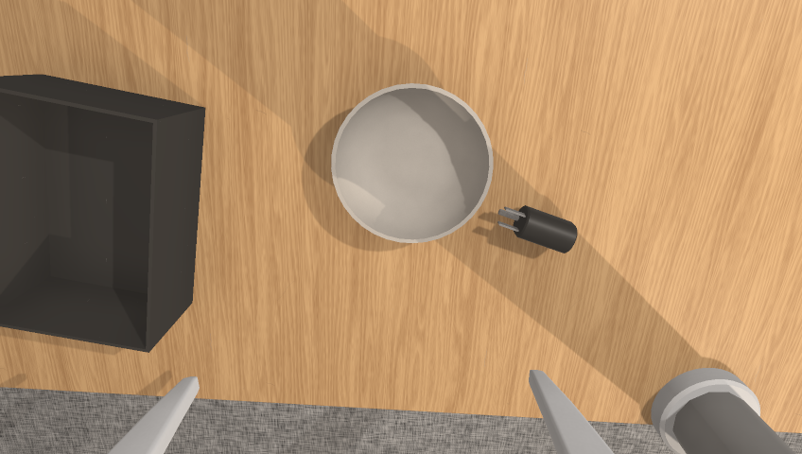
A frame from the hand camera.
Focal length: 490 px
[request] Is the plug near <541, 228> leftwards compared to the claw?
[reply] No.
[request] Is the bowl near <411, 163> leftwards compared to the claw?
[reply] No.
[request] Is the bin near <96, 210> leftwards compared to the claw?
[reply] Yes.
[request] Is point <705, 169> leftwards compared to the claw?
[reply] No.
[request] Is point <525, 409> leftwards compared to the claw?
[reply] No.
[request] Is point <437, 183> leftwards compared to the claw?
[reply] No.
